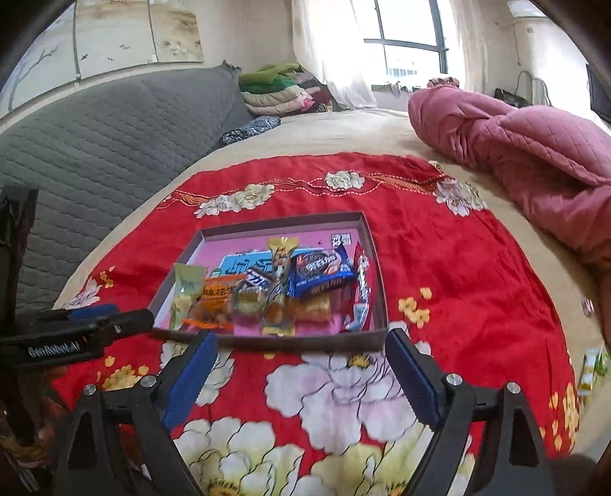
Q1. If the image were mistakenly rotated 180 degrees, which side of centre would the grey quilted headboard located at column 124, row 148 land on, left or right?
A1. right

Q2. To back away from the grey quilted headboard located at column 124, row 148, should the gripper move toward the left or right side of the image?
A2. right

